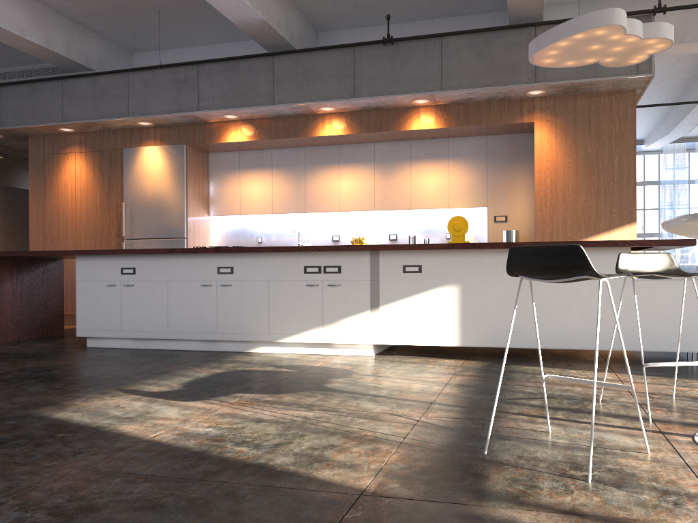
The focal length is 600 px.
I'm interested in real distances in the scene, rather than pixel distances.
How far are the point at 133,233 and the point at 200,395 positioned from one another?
17.2 feet

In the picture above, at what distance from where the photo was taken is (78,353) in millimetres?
5507

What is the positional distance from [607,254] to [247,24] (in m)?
4.57

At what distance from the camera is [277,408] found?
324 cm

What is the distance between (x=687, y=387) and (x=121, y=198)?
23.9ft

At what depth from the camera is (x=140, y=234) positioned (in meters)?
8.14

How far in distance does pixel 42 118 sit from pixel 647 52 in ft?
24.0

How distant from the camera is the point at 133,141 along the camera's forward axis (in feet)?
27.0

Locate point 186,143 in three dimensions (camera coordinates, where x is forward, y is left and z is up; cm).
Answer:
(802, 250, 175)

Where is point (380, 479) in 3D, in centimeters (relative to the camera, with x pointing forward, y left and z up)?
(212, -2, -72)

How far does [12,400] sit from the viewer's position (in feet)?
11.4

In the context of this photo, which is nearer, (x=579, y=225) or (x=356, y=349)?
(x=356, y=349)

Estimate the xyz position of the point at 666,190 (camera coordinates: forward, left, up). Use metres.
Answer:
(14.92, -7.21, 2.09)

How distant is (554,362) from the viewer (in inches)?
189

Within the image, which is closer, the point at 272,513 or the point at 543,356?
the point at 272,513

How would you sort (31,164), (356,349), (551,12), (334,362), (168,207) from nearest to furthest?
(334,362) → (356,349) → (551,12) → (168,207) → (31,164)

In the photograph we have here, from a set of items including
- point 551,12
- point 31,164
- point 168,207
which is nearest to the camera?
point 551,12

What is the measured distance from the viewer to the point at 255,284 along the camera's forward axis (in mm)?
5475

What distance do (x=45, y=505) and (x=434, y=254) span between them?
3629 millimetres

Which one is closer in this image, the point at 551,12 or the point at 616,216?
the point at 616,216

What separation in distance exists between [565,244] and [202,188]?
6.99 meters

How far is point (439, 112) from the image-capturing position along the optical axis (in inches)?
282

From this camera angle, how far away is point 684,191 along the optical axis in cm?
1480
